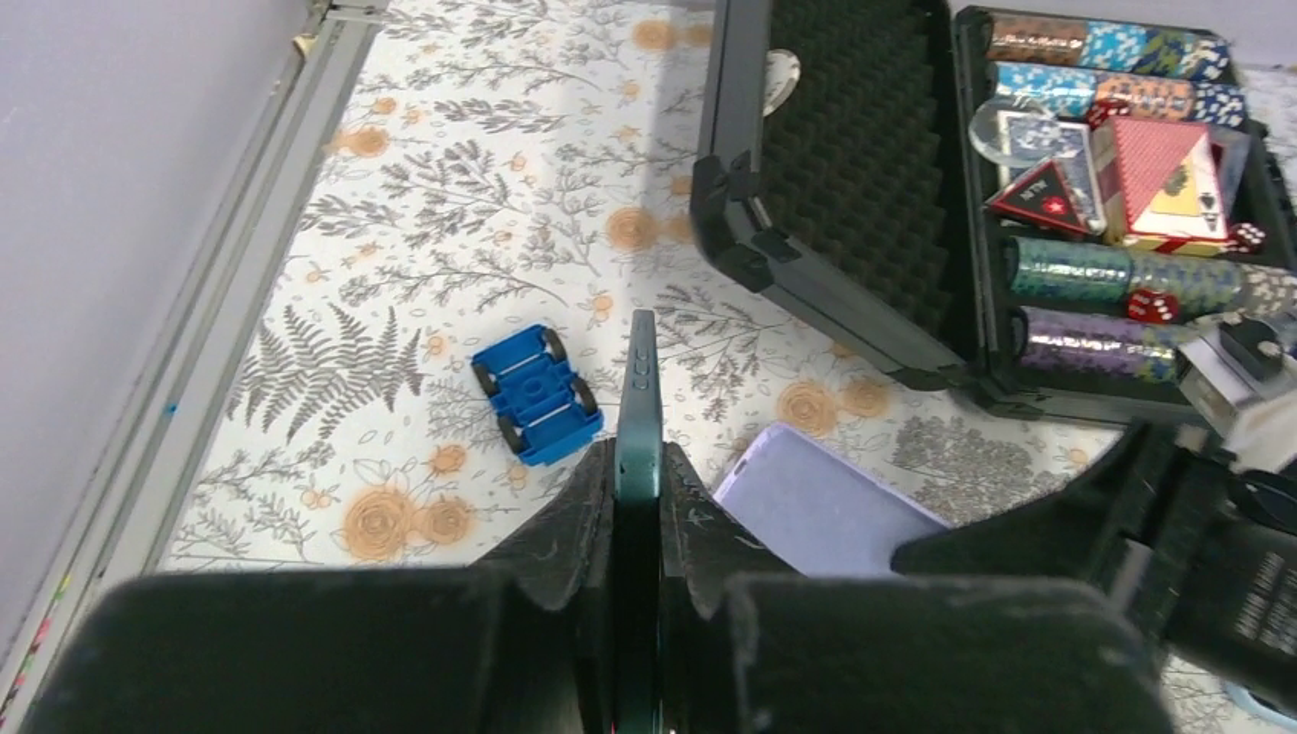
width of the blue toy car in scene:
2.1 inches
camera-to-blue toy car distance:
15.6 inches
